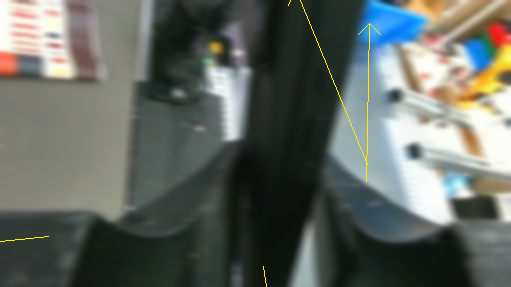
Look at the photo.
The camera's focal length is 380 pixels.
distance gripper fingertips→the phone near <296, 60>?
71 mm

